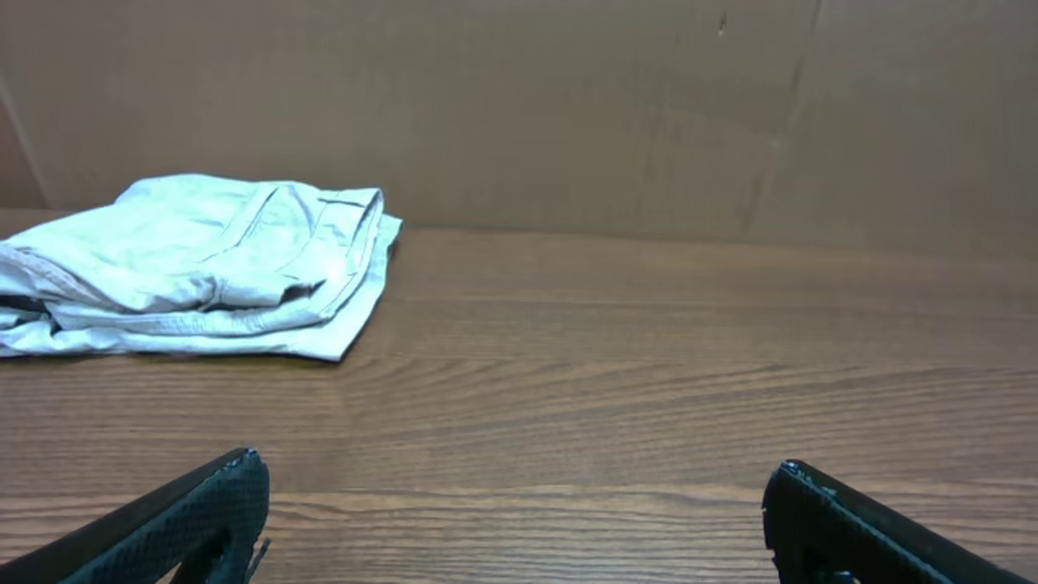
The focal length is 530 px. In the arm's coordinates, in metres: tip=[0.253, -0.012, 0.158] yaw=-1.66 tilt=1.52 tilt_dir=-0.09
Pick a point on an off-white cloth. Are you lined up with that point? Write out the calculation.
Off-white cloth: pixel (218, 265)
Spot straight below the gripper: below the picture
Gap right in the picture ≈ -0.227 m
Gap up in the picture ≈ 0.306 m
Picture right, in the arm's axes = (cos(yaw), sin(yaw)) = (cos(-1.66), sin(-1.66)) = (-0.089, -0.996)
Picture up, in the arm's axes = (-sin(yaw), cos(yaw)) = (0.996, -0.089)
Move = gap right · picture right + gap up · picture up = -0.227 · (-0.089, -0.996) + 0.306 · (0.996, -0.089) = (0.325, 0.199) m
New position = tip + move = (0.253, -0.012) + (0.325, 0.199) = (0.578, 0.187) m
Distance to move = √(0.325² + 0.199²) = 0.381 m
Lined up (within 0.02 m)? 0.381 ≥ 0.02, so no
